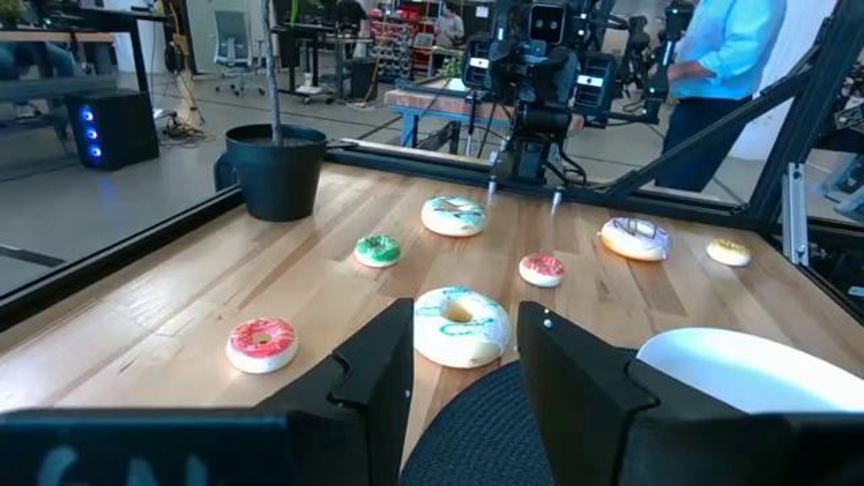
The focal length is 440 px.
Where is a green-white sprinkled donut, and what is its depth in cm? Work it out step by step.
Pixel: (375, 250)
Edge pixels: (354, 251), (400, 251)
Size in pixels = 400 − 354 = 46 px
Physical size ≈ 5.0 cm
Distance = focal length × physical size / size in pixels = 440 × 5.0 / 46 = 47.8 cm
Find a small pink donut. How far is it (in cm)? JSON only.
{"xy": [262, 339], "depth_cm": 32.2}
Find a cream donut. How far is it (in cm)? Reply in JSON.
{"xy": [461, 319], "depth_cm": 37.0}
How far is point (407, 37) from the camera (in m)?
4.168
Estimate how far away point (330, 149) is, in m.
0.825
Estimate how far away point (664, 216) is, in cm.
70.6
